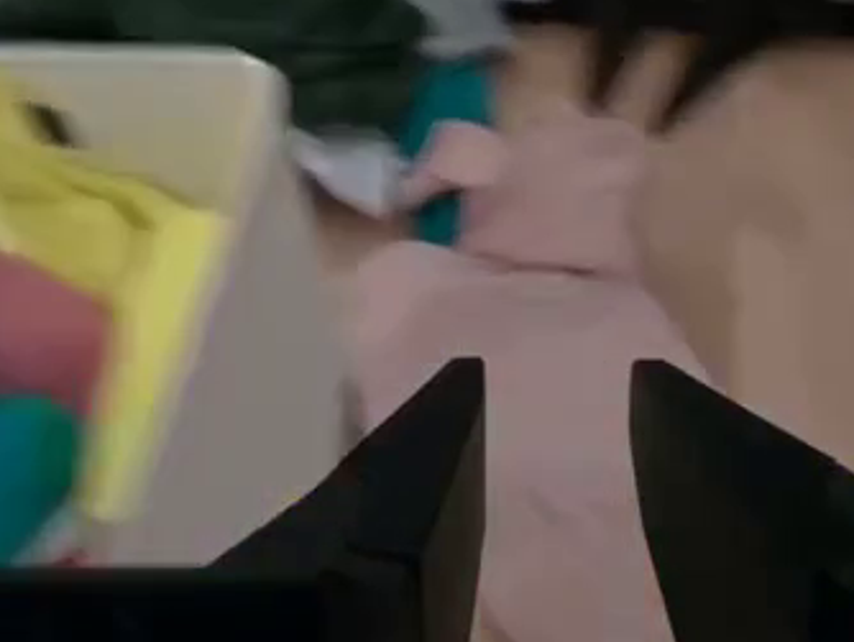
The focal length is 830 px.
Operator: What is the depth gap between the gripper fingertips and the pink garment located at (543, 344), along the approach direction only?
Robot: About 32.4 centimeters, forward only.
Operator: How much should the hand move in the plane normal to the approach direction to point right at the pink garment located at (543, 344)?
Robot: Go 2.0 centimeters to the right and 14.8 centimeters down.
